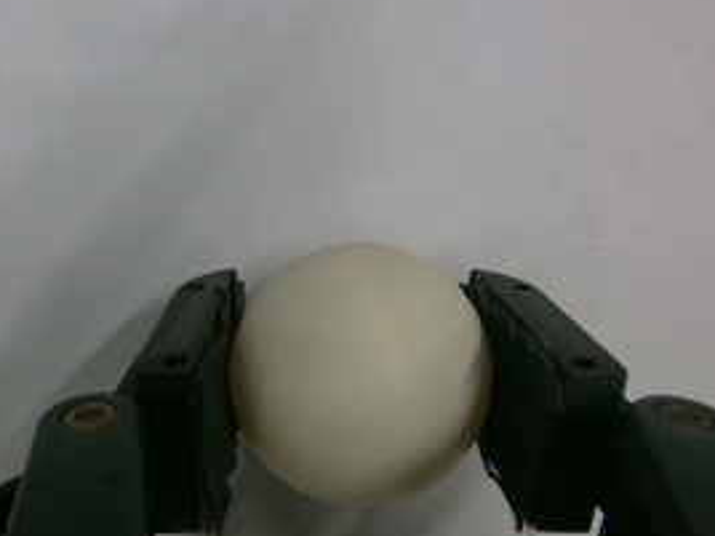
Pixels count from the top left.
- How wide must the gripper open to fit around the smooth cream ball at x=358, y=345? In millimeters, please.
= 34
